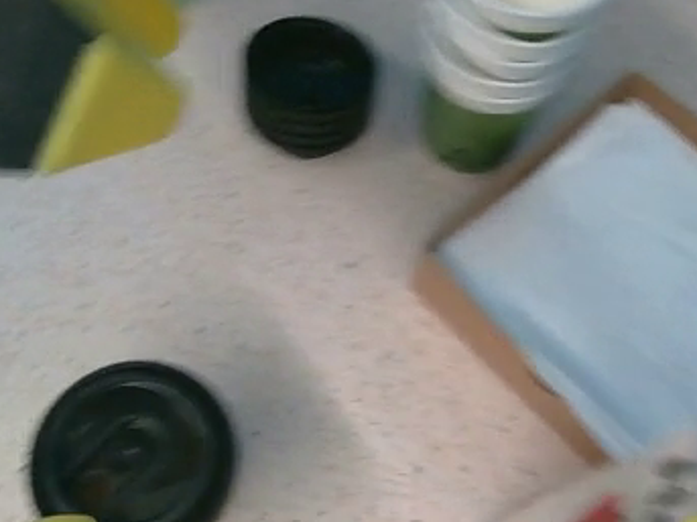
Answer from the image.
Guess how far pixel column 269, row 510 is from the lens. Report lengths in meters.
0.445 meters.
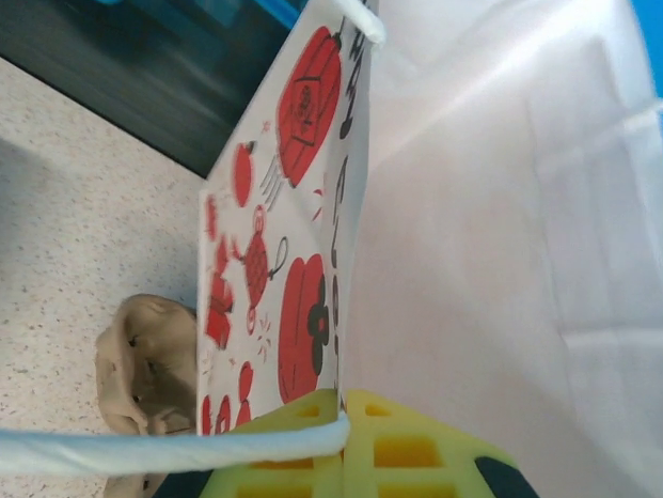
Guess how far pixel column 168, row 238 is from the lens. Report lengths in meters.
0.492 meters.
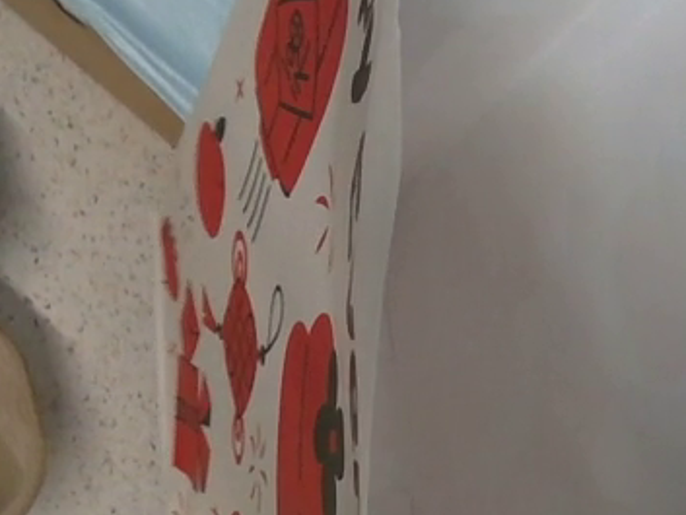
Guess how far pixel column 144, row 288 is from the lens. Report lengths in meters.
0.413 meters.
